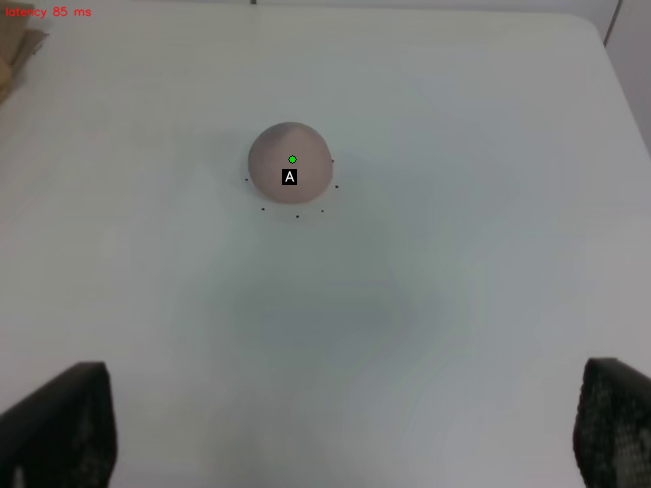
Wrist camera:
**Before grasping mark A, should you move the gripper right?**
No

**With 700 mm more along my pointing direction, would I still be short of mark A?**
No

